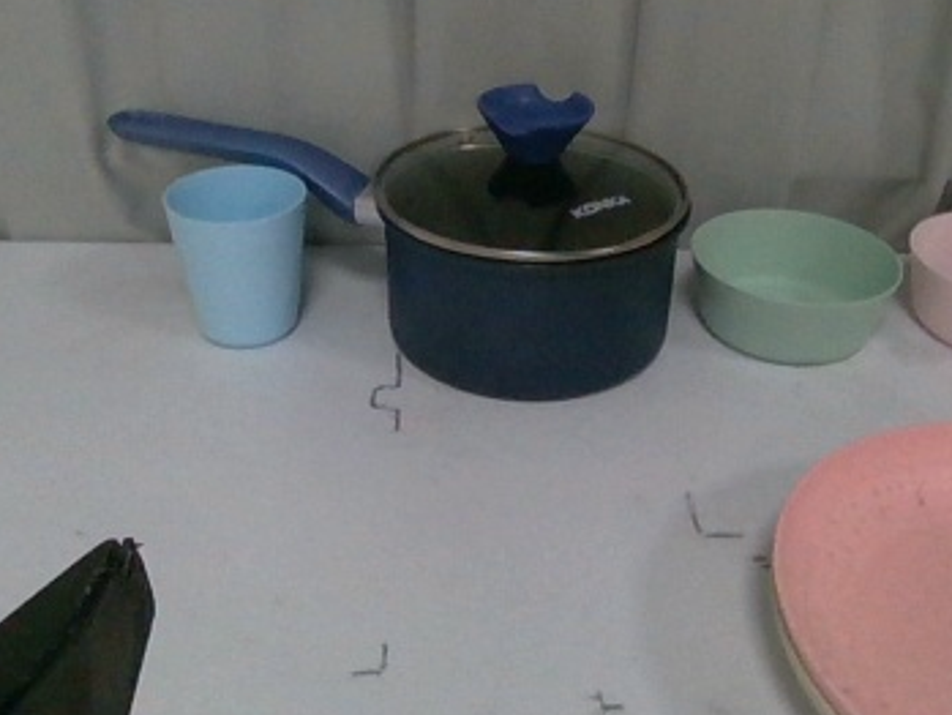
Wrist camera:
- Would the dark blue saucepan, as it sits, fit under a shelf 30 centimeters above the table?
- yes
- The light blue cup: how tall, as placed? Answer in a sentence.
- I'd say 8.6 centimeters.
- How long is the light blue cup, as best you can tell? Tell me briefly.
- Around 10.2 centimeters long.
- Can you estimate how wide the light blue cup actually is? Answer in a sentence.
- It measures about 6.5 centimeters.
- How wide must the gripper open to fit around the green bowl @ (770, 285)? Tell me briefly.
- Just about 11.5 centimeters.
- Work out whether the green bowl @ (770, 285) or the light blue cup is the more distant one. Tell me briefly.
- the green bowl
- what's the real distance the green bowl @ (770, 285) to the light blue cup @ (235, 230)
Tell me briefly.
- Looks like 33.1 centimeters.
